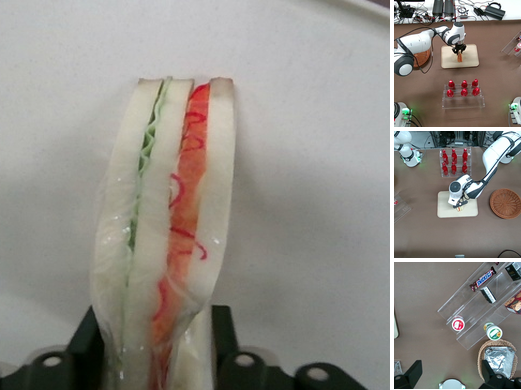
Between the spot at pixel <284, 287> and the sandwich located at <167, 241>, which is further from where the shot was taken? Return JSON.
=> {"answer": "spot at pixel <284, 287>"}
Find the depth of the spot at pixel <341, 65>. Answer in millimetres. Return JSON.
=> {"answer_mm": 197}
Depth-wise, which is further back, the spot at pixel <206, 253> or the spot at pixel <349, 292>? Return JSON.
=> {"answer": "spot at pixel <349, 292>"}
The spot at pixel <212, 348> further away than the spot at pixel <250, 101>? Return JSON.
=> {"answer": false}
